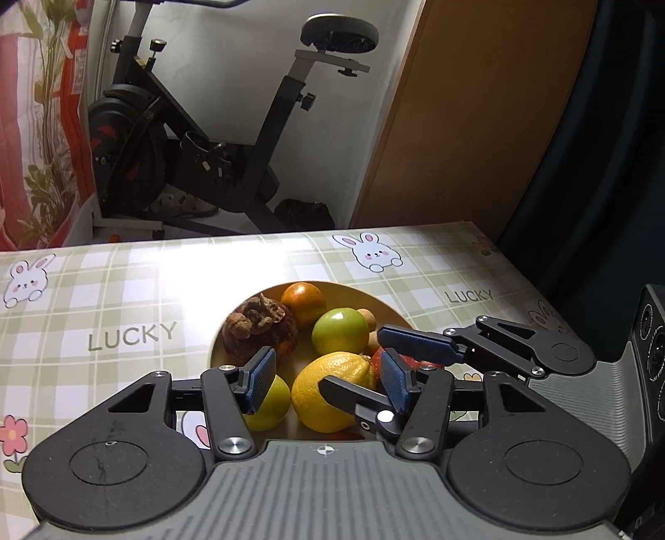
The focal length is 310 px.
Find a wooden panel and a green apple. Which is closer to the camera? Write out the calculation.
Wooden panel: pixel (457, 125), depth ≈ 46.4 cm
Green apple: pixel (340, 337), depth ≈ 24.8 cm
Compare the depths: 24.8 < 46.4
Answer: green apple
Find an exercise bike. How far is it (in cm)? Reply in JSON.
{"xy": [200, 146], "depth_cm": 69.0}
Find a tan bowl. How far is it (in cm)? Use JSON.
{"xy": [387, 310], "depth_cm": 30.6}
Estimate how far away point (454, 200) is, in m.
0.563
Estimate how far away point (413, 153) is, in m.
0.513
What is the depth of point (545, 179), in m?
0.474
